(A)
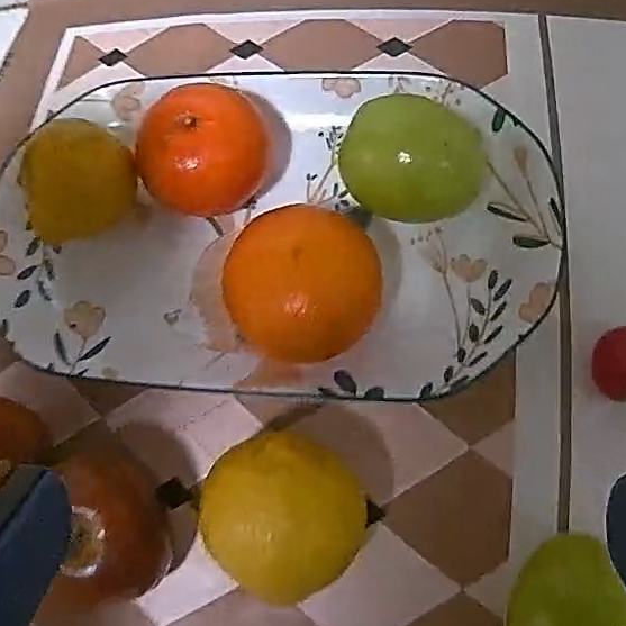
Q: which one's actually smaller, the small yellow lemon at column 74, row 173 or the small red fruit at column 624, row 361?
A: The small red fruit.
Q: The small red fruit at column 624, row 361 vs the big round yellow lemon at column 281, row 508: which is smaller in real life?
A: The small red fruit.
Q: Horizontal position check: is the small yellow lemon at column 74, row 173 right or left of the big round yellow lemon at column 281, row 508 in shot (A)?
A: Left.
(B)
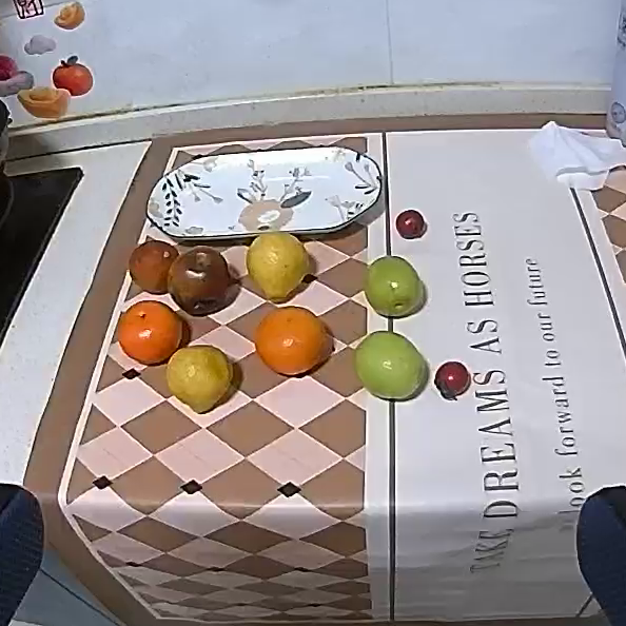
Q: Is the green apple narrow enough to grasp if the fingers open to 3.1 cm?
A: No.
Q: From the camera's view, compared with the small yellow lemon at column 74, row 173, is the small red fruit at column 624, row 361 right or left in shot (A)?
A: Right.
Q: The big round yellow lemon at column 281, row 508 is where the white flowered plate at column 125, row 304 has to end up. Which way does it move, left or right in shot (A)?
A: Right.
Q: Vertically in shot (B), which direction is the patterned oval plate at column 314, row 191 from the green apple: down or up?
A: Up.
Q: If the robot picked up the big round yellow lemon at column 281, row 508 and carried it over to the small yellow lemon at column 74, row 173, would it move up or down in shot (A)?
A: Up.
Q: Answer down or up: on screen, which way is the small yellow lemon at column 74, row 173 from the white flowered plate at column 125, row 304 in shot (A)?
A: Up.
